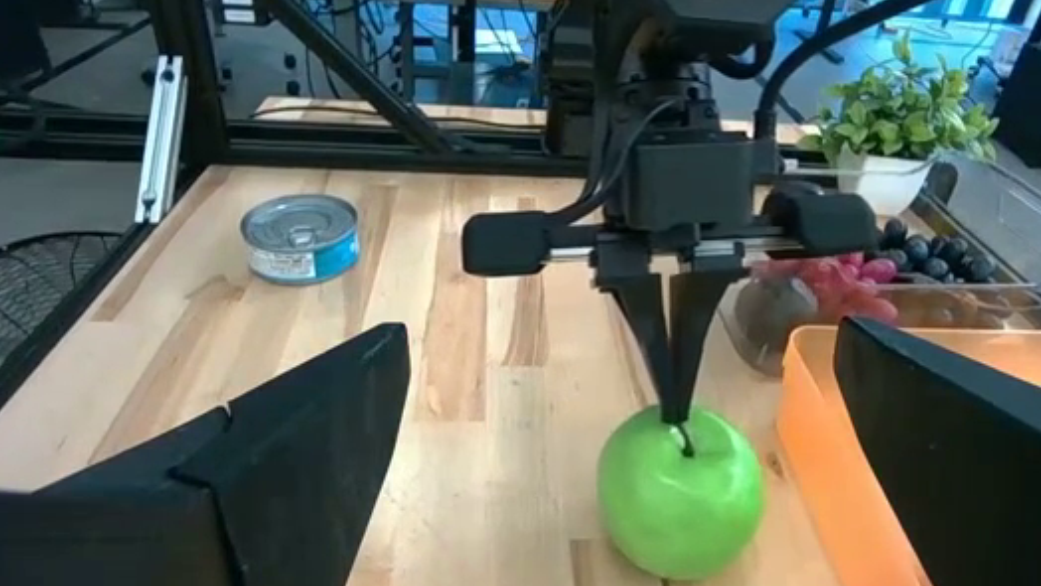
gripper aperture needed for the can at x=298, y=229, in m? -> 0.079
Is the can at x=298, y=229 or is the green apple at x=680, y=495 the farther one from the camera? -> can
